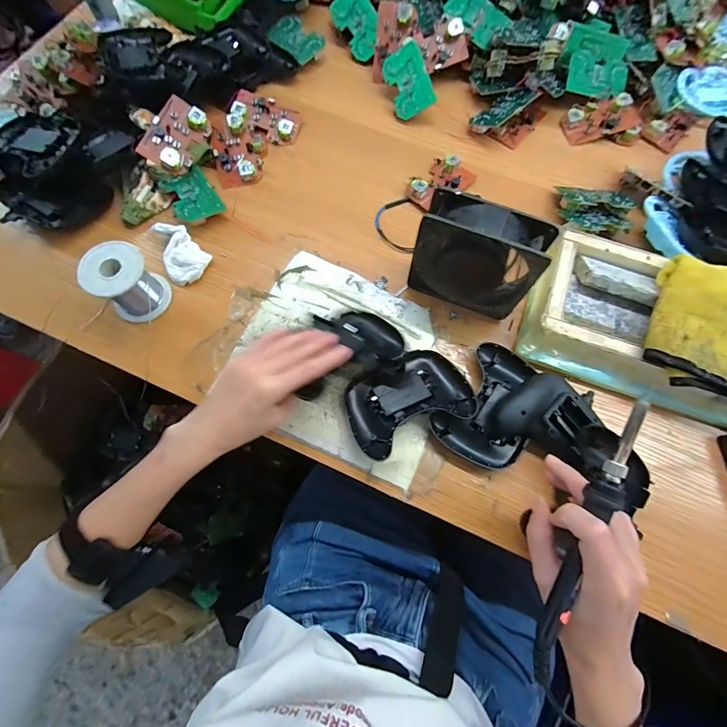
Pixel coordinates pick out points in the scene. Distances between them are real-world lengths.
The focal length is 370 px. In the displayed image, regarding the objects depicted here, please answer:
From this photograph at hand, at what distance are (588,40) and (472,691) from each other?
0.798 meters

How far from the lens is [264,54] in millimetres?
523

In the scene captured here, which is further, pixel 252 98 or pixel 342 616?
pixel 252 98

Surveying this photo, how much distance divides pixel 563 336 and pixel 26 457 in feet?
2.753

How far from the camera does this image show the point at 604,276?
15.47 inches

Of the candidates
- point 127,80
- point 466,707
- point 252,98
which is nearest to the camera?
point 466,707

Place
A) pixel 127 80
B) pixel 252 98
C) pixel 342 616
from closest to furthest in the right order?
pixel 342 616 → pixel 127 80 → pixel 252 98

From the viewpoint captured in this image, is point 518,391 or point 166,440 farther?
point 518,391

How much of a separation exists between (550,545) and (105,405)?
0.757 metres

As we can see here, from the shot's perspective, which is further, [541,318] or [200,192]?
[200,192]

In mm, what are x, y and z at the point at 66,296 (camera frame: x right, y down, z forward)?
(-328, -74, 404)

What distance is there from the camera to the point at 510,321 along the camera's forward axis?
42.7cm

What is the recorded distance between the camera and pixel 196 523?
639mm

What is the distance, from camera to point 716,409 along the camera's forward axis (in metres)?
0.387

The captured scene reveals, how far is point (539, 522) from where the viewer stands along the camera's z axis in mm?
268

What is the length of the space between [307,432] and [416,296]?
201 mm

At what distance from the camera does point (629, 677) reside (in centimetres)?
25.1

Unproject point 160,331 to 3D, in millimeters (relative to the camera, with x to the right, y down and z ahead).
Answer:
(-229, -36, 412)

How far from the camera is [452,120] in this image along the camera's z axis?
52.2 centimetres

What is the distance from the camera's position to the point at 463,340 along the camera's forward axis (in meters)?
0.415

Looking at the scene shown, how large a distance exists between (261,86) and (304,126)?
9.6 cm

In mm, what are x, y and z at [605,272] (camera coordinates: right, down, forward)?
(267, -100, 403)

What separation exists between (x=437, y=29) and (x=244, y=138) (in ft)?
1.040
